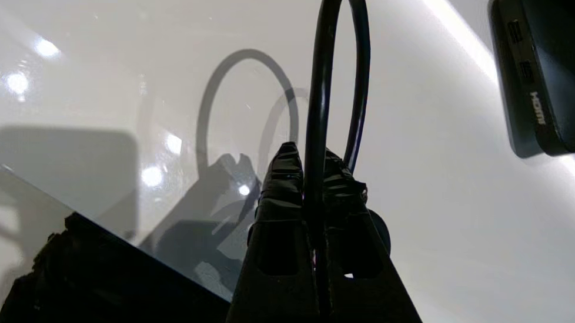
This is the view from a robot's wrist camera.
camera-to-surface at (182, 82) distance = 9.6 inches
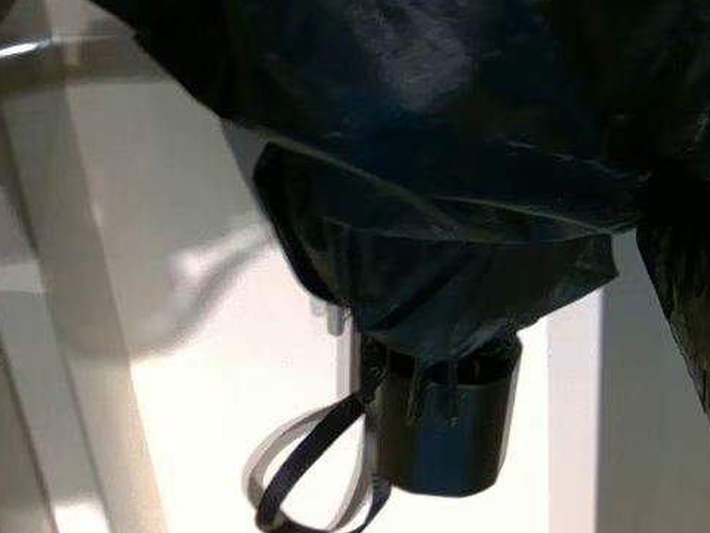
camera-to-surface at (518, 438) distance = 11.4 inches
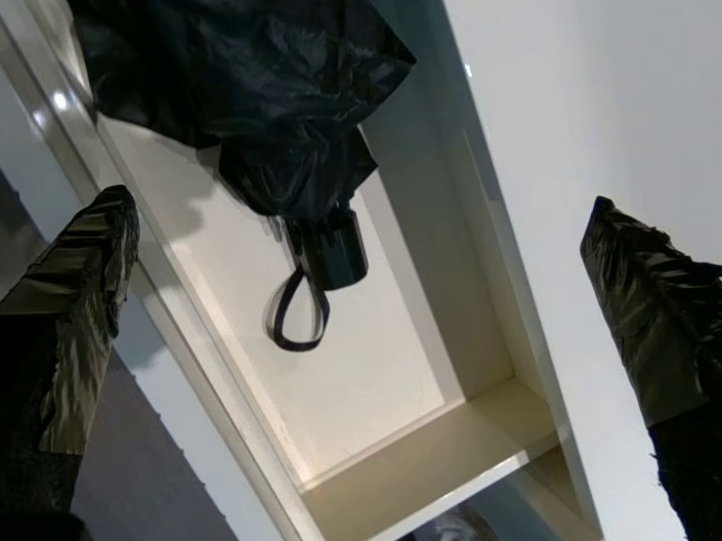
camera-to-surface at (591, 341) distance = 12.7 inches
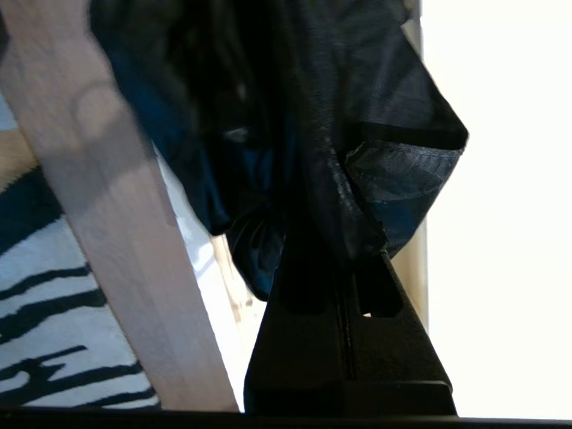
camera-to-surface at (109, 390) distance = 31.8 inches
